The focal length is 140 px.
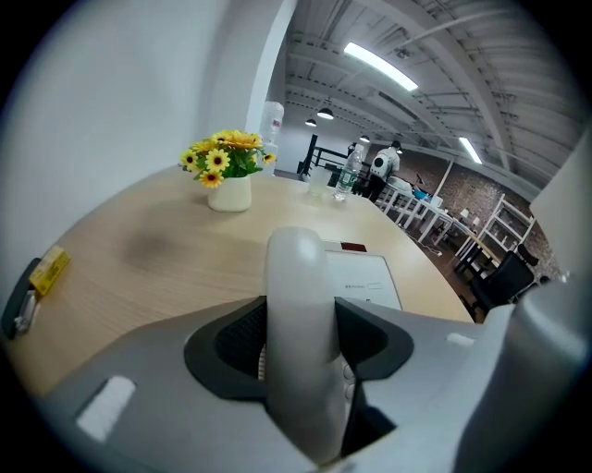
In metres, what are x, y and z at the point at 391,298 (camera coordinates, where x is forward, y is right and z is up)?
(0.134, 0.109, -0.078)

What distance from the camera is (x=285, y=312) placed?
0.078 m

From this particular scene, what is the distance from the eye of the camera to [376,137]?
4.437 metres

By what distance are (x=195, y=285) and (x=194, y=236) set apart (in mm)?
102

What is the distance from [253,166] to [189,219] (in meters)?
0.185

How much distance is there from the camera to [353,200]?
63.1 centimetres

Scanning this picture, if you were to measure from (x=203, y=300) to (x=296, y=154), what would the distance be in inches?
221.41

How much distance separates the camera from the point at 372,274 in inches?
5.90

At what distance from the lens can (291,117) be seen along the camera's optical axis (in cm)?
422.0

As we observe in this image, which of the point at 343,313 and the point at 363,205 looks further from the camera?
the point at 363,205

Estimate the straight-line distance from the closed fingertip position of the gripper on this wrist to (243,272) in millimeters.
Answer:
112

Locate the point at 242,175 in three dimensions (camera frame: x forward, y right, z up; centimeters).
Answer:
(28.5, -12.1, 12.6)

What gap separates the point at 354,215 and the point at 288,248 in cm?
42.4

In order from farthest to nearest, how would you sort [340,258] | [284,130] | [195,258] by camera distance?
[284,130], [195,258], [340,258]

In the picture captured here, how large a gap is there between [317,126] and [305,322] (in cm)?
583.4

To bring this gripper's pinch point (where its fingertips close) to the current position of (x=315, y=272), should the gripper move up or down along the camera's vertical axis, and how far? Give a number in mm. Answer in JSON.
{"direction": "up", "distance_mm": 25}

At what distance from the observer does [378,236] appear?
1.251ft

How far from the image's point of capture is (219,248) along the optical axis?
0.207 metres

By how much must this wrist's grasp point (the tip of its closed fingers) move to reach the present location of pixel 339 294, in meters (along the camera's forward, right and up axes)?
(0.012, 0.031, -0.006)

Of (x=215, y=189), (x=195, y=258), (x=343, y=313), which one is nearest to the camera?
(x=343, y=313)

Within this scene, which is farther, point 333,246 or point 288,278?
point 333,246

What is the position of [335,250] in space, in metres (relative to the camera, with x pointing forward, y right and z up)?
(0.160, 0.044, -0.023)

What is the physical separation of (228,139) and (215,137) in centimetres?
2.3

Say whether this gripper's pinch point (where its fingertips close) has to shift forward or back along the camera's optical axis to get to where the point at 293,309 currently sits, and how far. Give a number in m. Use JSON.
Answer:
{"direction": "back", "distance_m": 0.031}

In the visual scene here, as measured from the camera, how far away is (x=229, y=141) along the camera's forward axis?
8.35 inches

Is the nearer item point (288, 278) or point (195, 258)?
point (288, 278)

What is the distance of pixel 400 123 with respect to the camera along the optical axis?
2955mm
